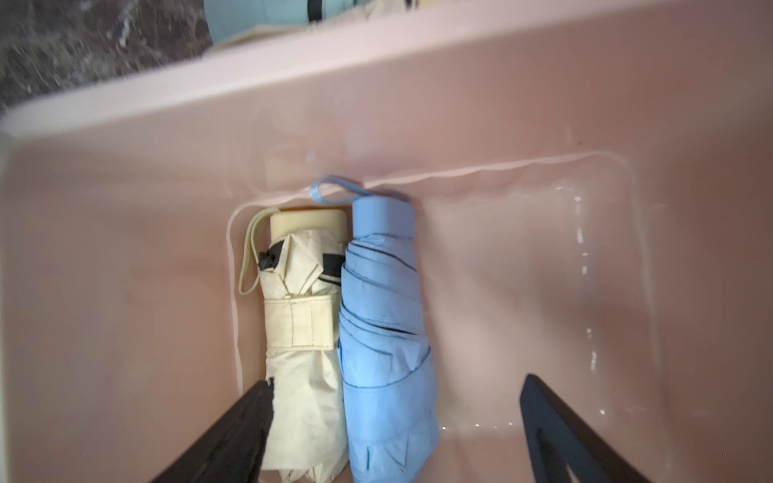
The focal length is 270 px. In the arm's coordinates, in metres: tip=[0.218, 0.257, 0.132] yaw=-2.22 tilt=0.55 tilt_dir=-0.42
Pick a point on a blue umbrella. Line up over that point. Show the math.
Blue umbrella: pixel (385, 353)
Where the gripper would land: (407, 345)
Error right in the picture ≈ -0.012 m
Error up in the picture ≈ -0.002 m
Picture right, in the arm's axes = (cos(yaw), sin(yaw)) = (cos(-2.22), sin(-2.22)) = (-0.605, -0.797)
Picture up, in the arm's axes = (-sin(yaw), cos(yaw)) = (0.797, -0.605)
Move = error right · picture right + error up · picture up = -0.012 · (-0.605, -0.797) + (-0.002) · (0.797, -0.605) = (0.006, 0.011) m
Target = tip + move = (0.218, 0.257) + (0.006, 0.011) = (0.224, 0.268) m
Distance to move = √(0.006² + 0.011²) = 0.013 m
Lined up before the move (within 0.02 m)? 0.013 < 0.02, so yes
